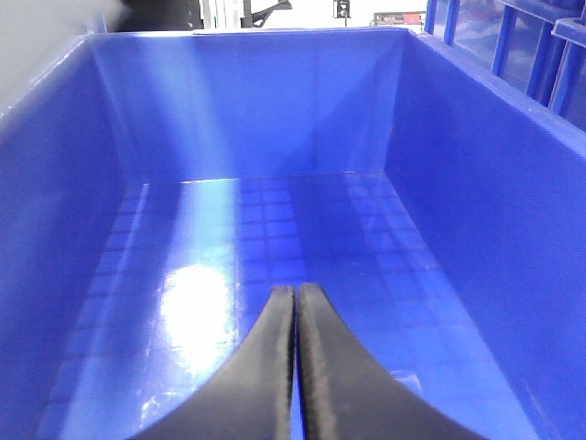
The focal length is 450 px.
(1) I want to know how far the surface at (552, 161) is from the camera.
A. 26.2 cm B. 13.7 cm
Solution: A
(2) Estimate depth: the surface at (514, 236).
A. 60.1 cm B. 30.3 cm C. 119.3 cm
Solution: B
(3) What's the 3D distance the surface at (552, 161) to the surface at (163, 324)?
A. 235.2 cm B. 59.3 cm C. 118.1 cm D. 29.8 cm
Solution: D
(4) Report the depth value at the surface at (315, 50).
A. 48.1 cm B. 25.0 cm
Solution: A
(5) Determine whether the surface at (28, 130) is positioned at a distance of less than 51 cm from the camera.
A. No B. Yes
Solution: B
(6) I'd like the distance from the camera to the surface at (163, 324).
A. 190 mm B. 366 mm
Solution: B
